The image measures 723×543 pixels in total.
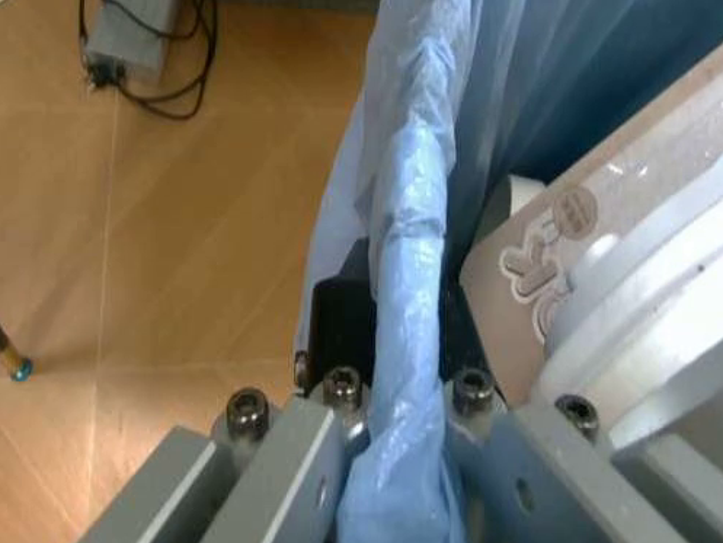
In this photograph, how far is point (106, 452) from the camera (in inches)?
29.29

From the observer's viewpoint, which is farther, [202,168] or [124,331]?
[202,168]

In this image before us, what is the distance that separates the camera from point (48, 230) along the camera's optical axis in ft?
2.658

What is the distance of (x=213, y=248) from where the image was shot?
86.2 centimetres

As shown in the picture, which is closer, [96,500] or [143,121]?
[96,500]

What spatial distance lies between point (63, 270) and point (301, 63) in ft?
1.802

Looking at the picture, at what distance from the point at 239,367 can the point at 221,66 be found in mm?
470

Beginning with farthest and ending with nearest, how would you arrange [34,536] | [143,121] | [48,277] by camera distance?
1. [143,121]
2. [48,277]
3. [34,536]

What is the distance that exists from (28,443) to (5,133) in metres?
0.433

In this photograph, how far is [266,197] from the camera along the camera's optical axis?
907mm

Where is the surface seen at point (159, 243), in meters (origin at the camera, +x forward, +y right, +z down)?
(0.844, -0.368, -0.038)

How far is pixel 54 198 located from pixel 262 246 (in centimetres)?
37.9

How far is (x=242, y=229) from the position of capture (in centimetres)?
88.1

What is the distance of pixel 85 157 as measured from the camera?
855 mm

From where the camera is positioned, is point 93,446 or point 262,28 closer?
point 93,446

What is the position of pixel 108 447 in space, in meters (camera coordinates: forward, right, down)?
(0.746, -0.410, 0.214)

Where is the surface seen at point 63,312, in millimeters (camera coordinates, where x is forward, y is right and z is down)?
(783, -510, 52)

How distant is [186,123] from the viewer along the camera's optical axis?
2.993 ft

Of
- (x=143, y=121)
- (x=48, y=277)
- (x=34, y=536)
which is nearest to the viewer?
(x=34, y=536)

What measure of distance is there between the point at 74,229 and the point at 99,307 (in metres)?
0.122

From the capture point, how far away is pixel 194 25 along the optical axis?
0.968 metres

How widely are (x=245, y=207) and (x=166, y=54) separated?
29.9 centimetres

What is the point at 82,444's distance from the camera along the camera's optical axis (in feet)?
2.426
